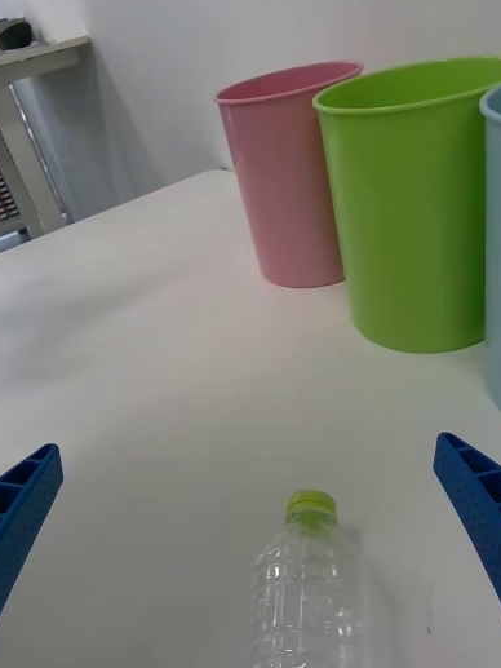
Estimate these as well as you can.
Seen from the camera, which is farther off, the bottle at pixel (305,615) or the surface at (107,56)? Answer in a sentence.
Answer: Comparing the surface at (107,56) and the bottle at pixel (305,615), the more distant object is the surface at (107,56).
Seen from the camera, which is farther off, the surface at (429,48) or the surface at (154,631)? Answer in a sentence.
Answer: Comparing the surface at (154,631) and the surface at (429,48), the more distant object is the surface at (429,48).
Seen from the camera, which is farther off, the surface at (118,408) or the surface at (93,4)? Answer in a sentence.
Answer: Comparing the surface at (93,4) and the surface at (118,408), the more distant object is the surface at (93,4).
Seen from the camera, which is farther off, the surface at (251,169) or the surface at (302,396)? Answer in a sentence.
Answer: Comparing the surface at (302,396) and the surface at (251,169), the more distant object is the surface at (251,169).
